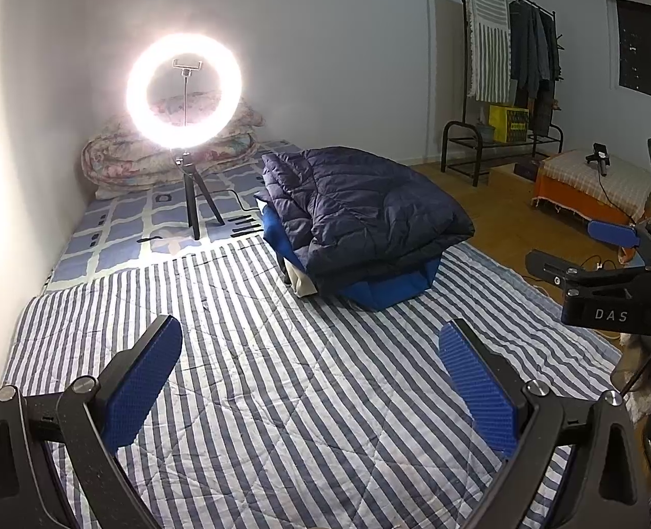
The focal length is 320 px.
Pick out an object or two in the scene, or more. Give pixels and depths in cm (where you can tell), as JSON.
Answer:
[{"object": "folded blue garment", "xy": [383, 288], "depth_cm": 50.6}, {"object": "striped quilt", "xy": [265, 368], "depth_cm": 42.3}, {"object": "folded dark navy puffer coat", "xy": [368, 214], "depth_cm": 49.0}, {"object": "tripod", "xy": [186, 96]}]

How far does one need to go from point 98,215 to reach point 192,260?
0.572 metres

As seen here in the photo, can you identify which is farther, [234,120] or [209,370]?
[234,120]

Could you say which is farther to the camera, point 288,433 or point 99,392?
point 288,433

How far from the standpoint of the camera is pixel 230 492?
27.5cm

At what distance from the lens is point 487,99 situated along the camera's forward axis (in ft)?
6.268

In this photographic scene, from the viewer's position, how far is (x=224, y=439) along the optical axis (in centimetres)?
32.9

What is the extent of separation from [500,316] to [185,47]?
2.523 feet

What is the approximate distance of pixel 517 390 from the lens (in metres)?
0.079

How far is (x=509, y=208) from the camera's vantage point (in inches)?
62.95

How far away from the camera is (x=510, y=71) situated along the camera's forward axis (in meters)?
1.882

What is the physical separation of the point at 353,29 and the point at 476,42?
91.8 centimetres

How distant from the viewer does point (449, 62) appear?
2010 millimetres

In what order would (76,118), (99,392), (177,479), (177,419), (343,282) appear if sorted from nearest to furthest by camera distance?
1. (99,392)
2. (177,479)
3. (177,419)
4. (343,282)
5. (76,118)

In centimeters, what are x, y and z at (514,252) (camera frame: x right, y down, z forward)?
(84.0, -3.5, 123.5)

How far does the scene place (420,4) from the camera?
1671 millimetres

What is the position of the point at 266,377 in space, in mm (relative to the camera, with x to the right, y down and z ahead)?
(-78, 155, 412)

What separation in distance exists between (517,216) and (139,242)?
5.738 feet
